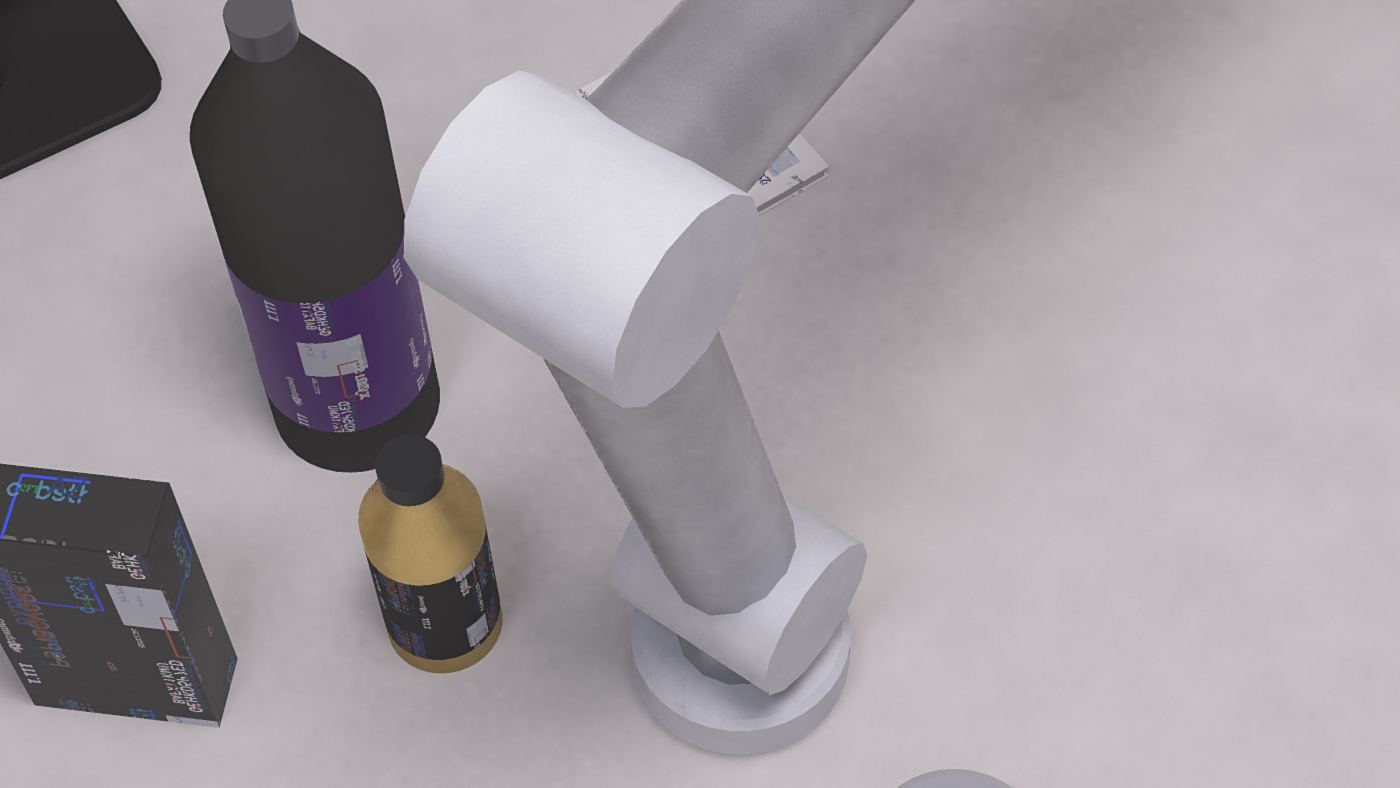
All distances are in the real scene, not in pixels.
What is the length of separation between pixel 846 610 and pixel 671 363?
1.246 ft

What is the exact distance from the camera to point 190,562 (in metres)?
1.183

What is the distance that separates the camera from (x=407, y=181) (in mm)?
1440

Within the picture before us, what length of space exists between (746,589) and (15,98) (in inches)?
22.96

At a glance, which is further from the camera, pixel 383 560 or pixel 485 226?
pixel 383 560

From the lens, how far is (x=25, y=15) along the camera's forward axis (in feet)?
4.915

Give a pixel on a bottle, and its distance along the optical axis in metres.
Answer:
(314, 240), 1.169 metres

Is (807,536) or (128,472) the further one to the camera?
(128,472)

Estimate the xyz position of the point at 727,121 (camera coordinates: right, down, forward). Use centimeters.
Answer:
(0.9, -9.2, 87.2)

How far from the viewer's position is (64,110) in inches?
57.47

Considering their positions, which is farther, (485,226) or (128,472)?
(128,472)

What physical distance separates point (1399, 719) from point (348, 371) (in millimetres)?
536

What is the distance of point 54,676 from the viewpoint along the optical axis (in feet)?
4.064

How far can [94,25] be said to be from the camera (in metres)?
1.493

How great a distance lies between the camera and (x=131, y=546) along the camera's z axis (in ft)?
3.674

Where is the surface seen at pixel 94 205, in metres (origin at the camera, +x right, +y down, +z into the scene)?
(-0.336, -0.105, 1.436)

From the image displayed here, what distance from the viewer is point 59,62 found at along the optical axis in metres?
1.479

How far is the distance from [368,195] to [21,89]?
0.390m
